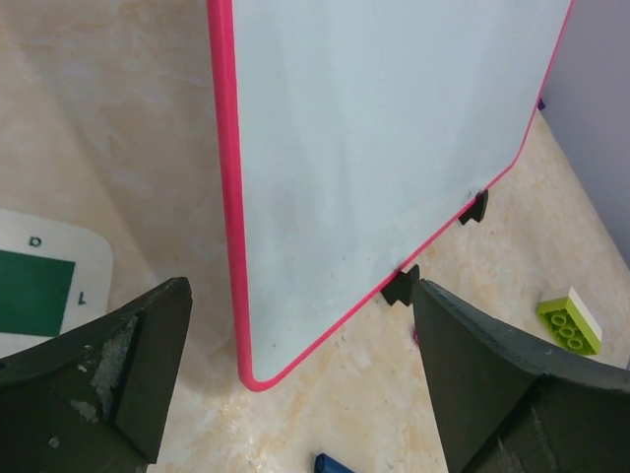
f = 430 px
**What's the depth to the point at (244, 235)? In millimetres, please. Leave out the unit.**
161

**What's the distance to the point at (213, 166) from the camera position? In millimetres, please. Leave out the unit.**
277

**Depth of the point at (123, 151) from the viewer? In millimetres, please. Leave out the unit.**
243

**What's the distance between the point at (213, 166) and the point at (161, 295)? In millimetres, please. Leave out the unit.**
169

